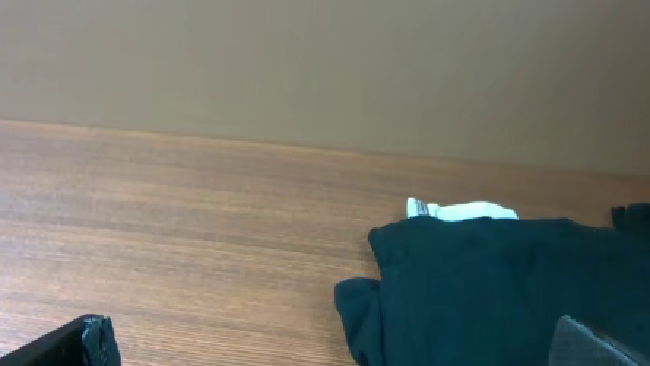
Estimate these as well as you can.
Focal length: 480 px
Which is closer to the camera if you compare pixel (475, 121) and pixel (526, 244)? Answer: pixel (526, 244)
Which is closer to the camera if you compare pixel (195, 215) and pixel (298, 357)? Answer: pixel (298, 357)
Which is closer to the camera if you compare pixel (403, 283) and pixel (85, 44)? Answer: pixel (403, 283)
please estimate depth for pixel (10, 321)
Report lengths in millimeters. Answer: approximately 343 mm
What distance separates pixel (475, 121) from pixel (403, 283), in millimeters? Answer: approximately 323 mm
